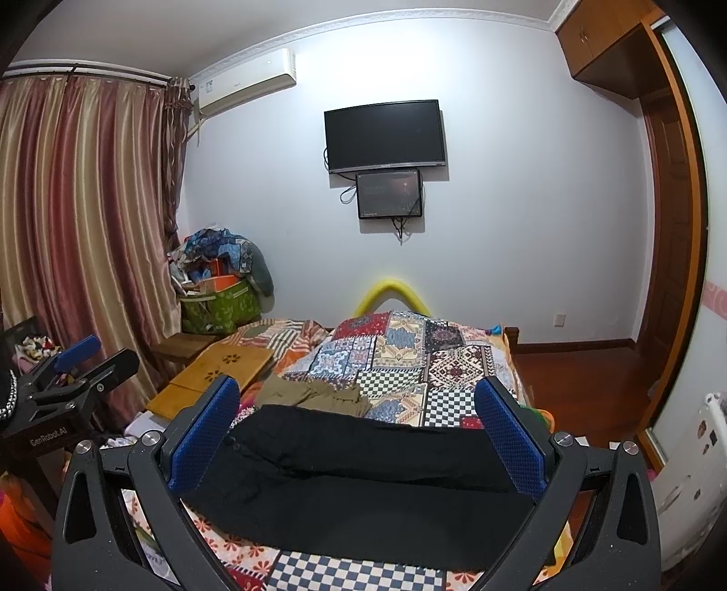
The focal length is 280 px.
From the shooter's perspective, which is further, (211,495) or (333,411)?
(333,411)

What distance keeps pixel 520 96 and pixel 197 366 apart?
2354 millimetres

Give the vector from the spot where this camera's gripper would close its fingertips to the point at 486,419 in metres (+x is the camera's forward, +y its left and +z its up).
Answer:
(-0.026, -0.055, -0.014)

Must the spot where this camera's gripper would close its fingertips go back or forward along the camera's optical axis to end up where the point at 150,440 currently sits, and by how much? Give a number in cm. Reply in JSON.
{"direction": "back", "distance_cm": 6.5}

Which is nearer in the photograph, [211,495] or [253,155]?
[211,495]

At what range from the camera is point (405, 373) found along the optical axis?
85.7 cm

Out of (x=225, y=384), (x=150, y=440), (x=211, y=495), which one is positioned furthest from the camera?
(x=211, y=495)

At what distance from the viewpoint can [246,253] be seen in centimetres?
182.0

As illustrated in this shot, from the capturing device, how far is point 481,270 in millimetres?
1677

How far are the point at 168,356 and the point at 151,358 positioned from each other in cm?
45.0

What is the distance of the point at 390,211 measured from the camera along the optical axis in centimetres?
162.9

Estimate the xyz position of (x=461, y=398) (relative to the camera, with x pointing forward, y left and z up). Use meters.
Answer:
(0.662, -0.273, -0.252)

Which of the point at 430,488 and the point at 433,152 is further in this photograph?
the point at 433,152

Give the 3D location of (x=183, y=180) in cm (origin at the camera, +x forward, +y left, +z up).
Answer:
(196.9, 152.0, 106.3)

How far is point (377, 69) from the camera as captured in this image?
137.4 cm

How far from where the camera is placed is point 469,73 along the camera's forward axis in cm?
124.3

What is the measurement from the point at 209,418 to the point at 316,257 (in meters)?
1.879

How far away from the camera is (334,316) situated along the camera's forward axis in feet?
6.682

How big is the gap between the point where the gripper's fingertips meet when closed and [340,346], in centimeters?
90.5

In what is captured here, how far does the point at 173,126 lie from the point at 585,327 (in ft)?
11.863

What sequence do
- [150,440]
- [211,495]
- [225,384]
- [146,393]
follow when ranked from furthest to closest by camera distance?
[146,393], [211,495], [225,384], [150,440]

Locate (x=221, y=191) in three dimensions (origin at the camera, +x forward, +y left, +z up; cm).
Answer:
(191.9, 106.6, 86.8)

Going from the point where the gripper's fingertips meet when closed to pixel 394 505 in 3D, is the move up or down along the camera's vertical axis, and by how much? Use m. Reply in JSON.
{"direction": "down", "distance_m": 0.306}

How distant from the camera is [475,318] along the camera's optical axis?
1.797m

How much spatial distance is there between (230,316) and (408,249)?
125.1 centimetres

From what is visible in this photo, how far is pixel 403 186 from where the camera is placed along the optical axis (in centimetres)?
155.8

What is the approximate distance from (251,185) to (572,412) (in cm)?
255.9
